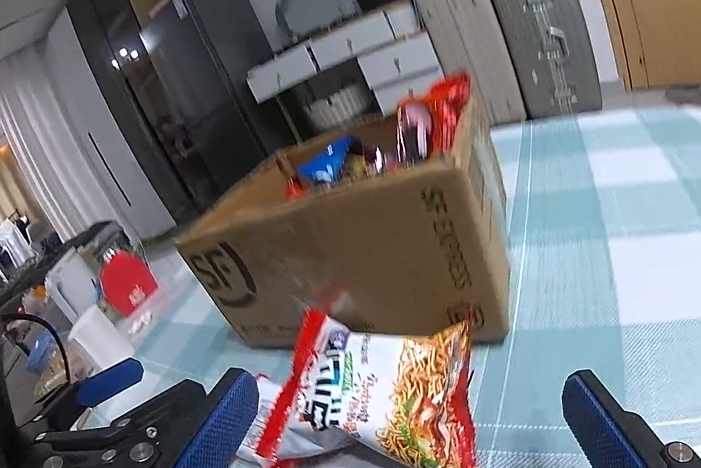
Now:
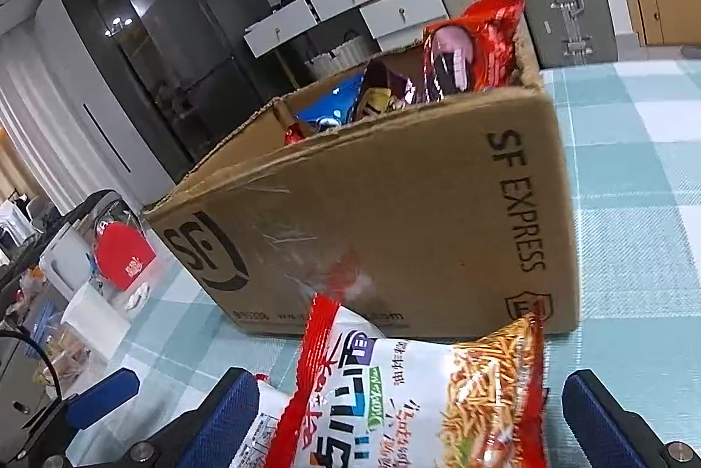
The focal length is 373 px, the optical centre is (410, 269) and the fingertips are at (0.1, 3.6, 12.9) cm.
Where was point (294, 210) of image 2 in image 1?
[295, 245]
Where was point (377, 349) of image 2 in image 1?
[350, 340]
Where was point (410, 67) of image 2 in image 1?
[385, 136]
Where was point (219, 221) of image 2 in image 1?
[238, 250]
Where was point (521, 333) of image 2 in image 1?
[456, 333]
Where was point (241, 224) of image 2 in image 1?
[255, 253]
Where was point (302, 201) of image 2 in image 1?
[301, 238]
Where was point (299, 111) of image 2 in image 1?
[299, 165]
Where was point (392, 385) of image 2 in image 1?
[360, 364]
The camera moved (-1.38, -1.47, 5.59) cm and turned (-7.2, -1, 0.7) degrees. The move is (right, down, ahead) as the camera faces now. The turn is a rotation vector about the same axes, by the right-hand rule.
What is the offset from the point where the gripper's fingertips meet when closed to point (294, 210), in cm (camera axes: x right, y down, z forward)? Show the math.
Same point in image 1: (295, 245)
Lens distortion: small
With the camera's turn undone = (295, 245) rotated by (7.2, 1, -0.7) degrees = (300, 199)
Parallax in y = 199 - 210 = -11 px
Pixels from centre = 199 - 269 = -70 px
Depth = (focal length * move down - pixels from centre * move ahead) / parallax = (373 * (-1.47) - (-70) * 5.59) / (-11) = (-548.31 - (-391.3)) / (-11) = -157.01 / (-11) = 14.3 cm
Right of the camera ≈ -4.7 cm
Down from the camera ≈ -2.4 cm
From the fingertips = (right, down, depth) - fingertips = (-4.7, -2.4, 14.3) - (0.1, 3.6, 12.9) = (-4.8, -6.0, 1.4) cm
Would closing now pinch that exact spot? no
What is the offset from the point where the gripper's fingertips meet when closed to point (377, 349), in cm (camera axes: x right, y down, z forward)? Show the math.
Same point in image 1: (350, 340)
Lens distortion: small
With the camera's turn undone = (350, 340) rotated by (7.2, 1, -0.7) degrees = (358, 293)
Parallax in y = 293 - 349 = -56 px
Pixels from centre = 293 - 269 = 24 px
Depth = (focal length * move down - pixels from centre * move ahead) / parallax = (373 * (-1.47) - 24 * 5.59) / (-56) = (-548.31 - 134.16) / (-56) = -682.47 / (-56) = 12.2 cm
Right of the camera = (x - centre x) * depth / focal length = (377 - 410) * 12.2 / 373 = -1.1 cm
Down from the camera = (y - centre y) * depth / focal length = (349 - 269) * 12.2 / 373 = 2.6 cm
From the fingertips = (right, down, depth) - fingertips = (-1.1, 2.6, 12.2) - (0.1, 3.6, 12.9) = (-1.2, -1.0, -0.7) cm
Would closing now pinch that exact spot? maybe
